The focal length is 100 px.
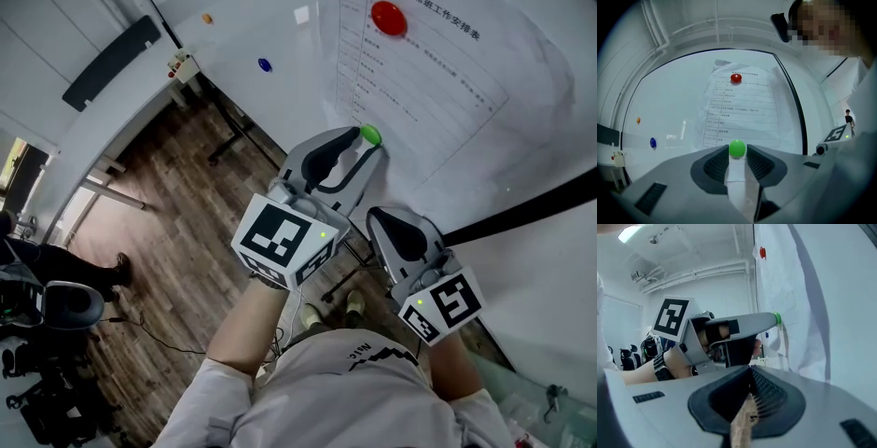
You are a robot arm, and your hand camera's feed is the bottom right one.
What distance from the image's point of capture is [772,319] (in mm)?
136

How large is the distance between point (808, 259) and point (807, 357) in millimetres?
78

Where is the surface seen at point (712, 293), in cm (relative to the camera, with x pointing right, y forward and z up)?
(-61.6, 214.7, 98.9)

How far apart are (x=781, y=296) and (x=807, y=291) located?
6.9 centimetres

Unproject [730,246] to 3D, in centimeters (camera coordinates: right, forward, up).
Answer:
(-22.1, 176.1, 215.8)

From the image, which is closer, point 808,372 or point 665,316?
point 808,372

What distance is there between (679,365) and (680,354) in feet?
0.080

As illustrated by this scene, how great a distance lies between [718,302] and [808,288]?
226.3 centimetres

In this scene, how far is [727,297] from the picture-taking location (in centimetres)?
209.2

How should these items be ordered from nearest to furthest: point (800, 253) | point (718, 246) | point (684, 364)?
point (800, 253)
point (684, 364)
point (718, 246)

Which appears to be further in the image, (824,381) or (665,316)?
(665,316)

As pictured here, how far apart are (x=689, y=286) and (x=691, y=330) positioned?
8.986 feet

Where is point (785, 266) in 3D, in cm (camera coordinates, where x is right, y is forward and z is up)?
(5.3, 8.1, 7.6)

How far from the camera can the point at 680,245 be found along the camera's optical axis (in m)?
1.552

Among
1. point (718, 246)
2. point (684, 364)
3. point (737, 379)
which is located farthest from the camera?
point (718, 246)

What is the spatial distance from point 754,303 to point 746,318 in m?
1.997

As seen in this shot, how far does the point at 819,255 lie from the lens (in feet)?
0.096

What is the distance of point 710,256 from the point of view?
193.4cm

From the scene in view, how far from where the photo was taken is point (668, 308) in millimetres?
122

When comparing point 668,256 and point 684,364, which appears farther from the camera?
point 668,256

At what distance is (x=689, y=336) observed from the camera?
0.118m

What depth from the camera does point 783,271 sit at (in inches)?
3.51

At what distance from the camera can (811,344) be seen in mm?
63
